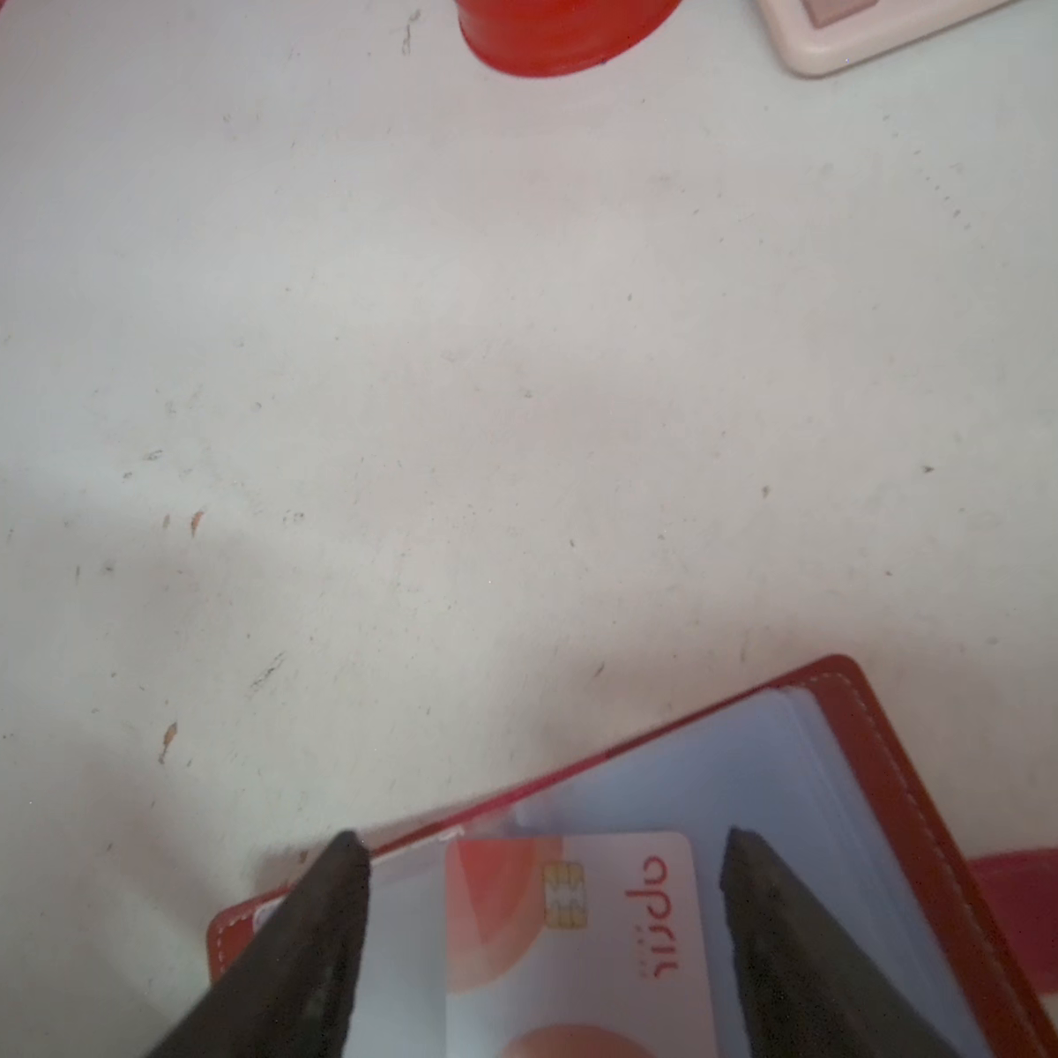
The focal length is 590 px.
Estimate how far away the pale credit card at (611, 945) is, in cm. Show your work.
True span ≈ 5.4 cm
Opposite edges: (447, 946), (704, 945)
Apparent span = √((704 − 447)² + (946 − 945)²) = 257 px
Depth = focal length × true span / apparent span = 590 × 5.4 / 257 = 12.4 cm
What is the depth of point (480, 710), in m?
0.151
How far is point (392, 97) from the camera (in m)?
0.232
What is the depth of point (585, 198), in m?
0.191
